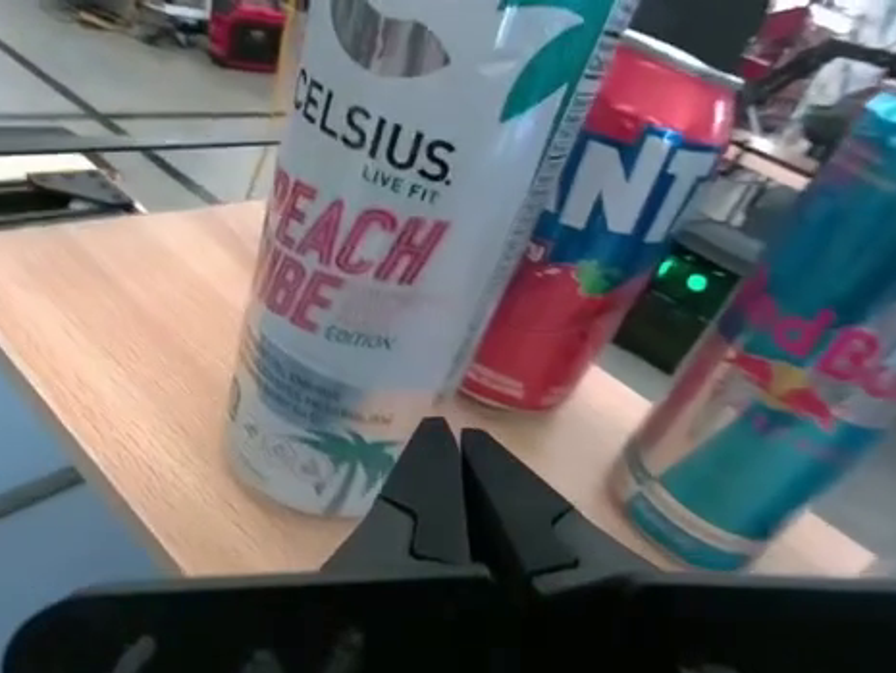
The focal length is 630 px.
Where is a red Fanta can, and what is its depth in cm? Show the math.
Pixel: (580, 251)
Opposite edges: (524, 410), (691, 54)
Span in pixels = sqrt((691 - 524)^2 + (410 - 54)^2) = 393 px
Real span: about 11.6 cm
Distance from the camera = focal length * real span / span in pixels = 630 * 11.6 / 393 = 18.6 cm
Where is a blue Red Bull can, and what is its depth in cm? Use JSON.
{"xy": [814, 330], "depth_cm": 15.0}
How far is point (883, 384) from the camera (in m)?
0.15
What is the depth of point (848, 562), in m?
0.21
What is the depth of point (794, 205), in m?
0.16
